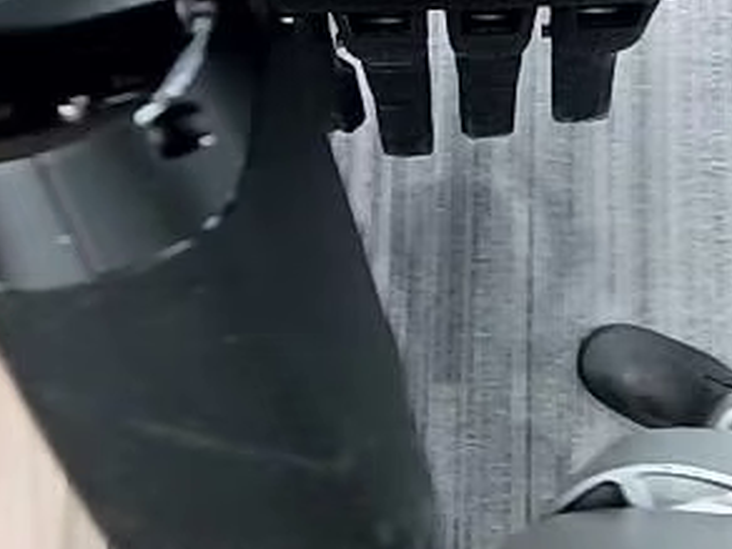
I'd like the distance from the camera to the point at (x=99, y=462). about 7.4 cm
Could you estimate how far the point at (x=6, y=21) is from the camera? about 5.6 cm
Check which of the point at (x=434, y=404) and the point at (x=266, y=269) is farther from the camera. the point at (x=434, y=404)
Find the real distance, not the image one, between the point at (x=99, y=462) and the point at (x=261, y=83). about 3.9 cm
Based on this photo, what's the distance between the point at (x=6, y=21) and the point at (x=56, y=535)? about 43.4 cm
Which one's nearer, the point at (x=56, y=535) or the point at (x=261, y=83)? the point at (x=261, y=83)
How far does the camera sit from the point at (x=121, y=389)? about 6.6 cm
